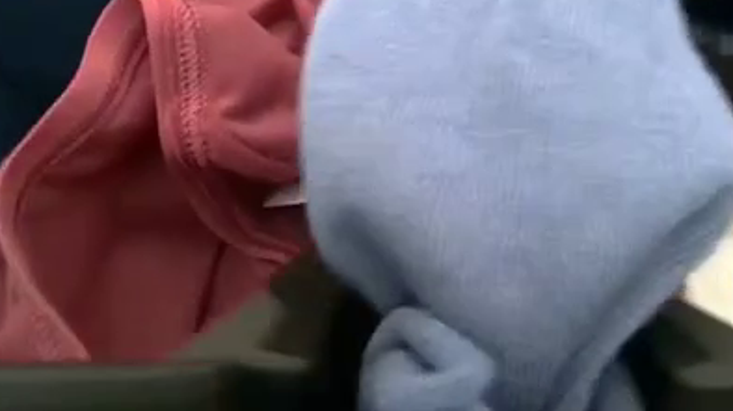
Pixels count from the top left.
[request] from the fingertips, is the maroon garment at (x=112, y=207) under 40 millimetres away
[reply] No.
